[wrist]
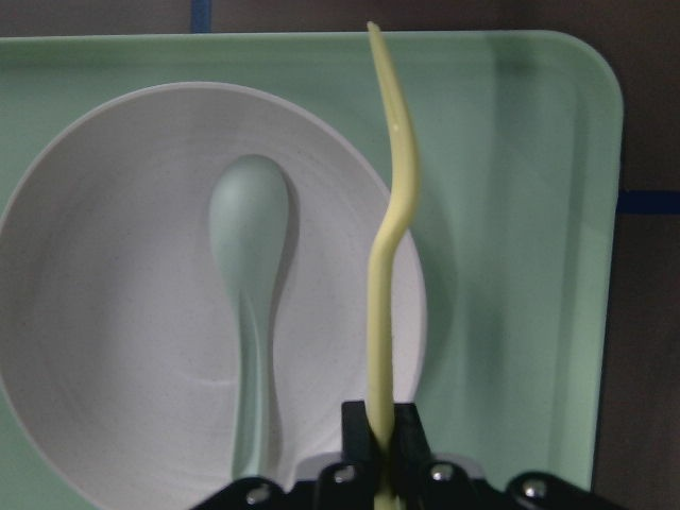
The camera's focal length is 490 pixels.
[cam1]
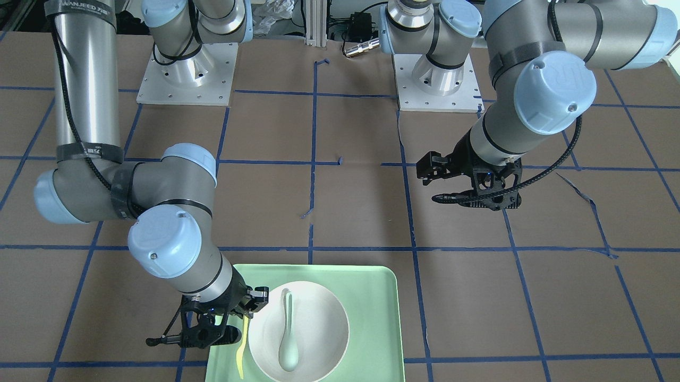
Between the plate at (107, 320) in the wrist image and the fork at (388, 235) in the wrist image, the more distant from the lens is the plate.
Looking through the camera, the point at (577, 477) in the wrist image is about 213 mm away.
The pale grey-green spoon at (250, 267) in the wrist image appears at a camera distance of 218 mm.
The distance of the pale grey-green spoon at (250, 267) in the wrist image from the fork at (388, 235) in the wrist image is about 87 mm.
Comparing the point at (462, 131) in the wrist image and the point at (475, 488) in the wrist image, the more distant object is the point at (462, 131) in the wrist image.
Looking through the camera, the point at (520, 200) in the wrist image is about 215 mm away.
